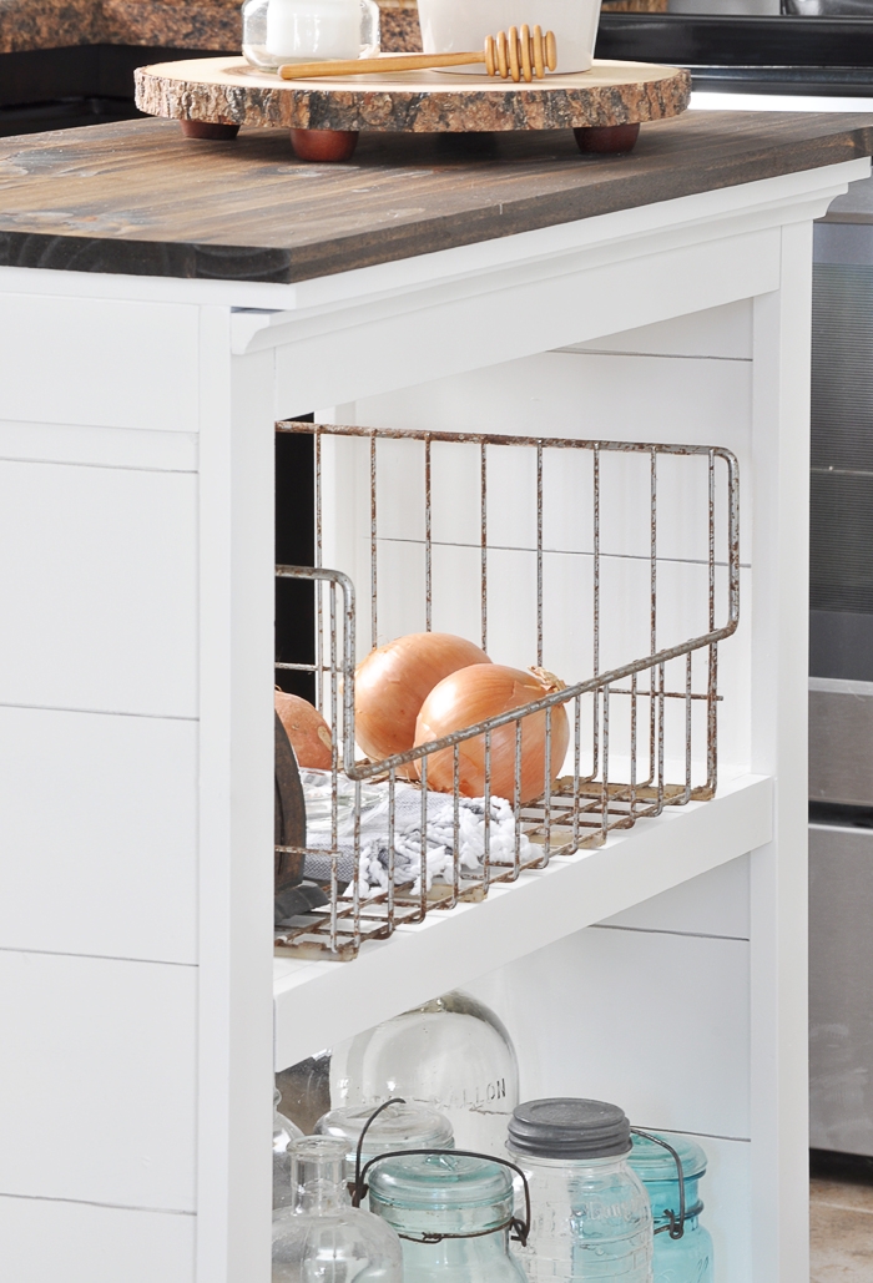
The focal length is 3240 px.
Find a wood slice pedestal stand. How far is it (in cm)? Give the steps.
Pixel: (409, 102)
Opposite edges: (136, 102), (687, 102)
Apparent span = 687 - 136 = 551 px
True span: about 30.0 cm
Depth = focal length * true span / apparent span = 3240 * 30.0 / 551 = 176.4 cm
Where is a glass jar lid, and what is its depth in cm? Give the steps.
Pixel: (442, 1193)
Opposite edges: (369, 1190), (513, 1198)
Apparent span = sqrt((513 - 369)^2 + (1198 - 1190)^2) = 144 px
True span: about 8.5 cm
Depth = focal length * true span / apparent span = 3240 * 8.5 / 144 = 191.2 cm
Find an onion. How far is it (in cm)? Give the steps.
Pixel: (475, 708)
Opposite edges: (415, 733), (569, 728)
Apparent span = sqrt((569 - 415)^2 + (733 - 728)^2) = 154 px
True span: about 9.0 cm
Depth = focal length * true span / apparent span = 3240 * 9.0 / 154 = 189.4 cm
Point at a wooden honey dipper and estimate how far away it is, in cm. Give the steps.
Pixel: (494, 56)
Opposite edges: (278, 72), (556, 51)
Apparent span = sqrt((556 - 278)^2 + (72 - 51)^2) = 279 px
True span: about 15.7 cm
Depth = focal length * true span / apparent span = 3240 * 15.7 / 279 = 182.3 cm
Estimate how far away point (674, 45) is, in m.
2.290
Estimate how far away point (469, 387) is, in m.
2.087
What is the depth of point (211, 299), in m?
1.492
